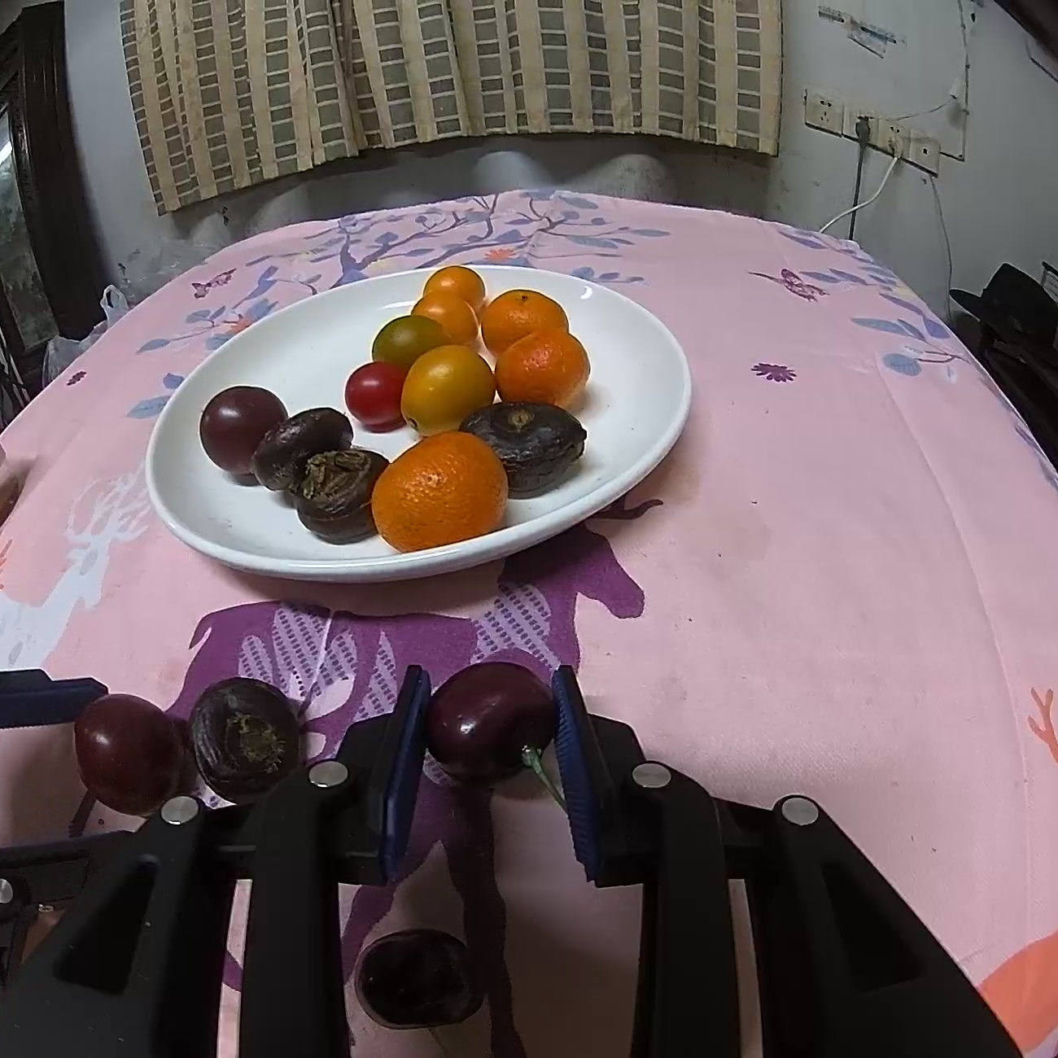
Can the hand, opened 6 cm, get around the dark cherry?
Yes
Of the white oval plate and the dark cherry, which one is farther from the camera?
The white oval plate
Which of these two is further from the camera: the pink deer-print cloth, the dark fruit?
The pink deer-print cloth
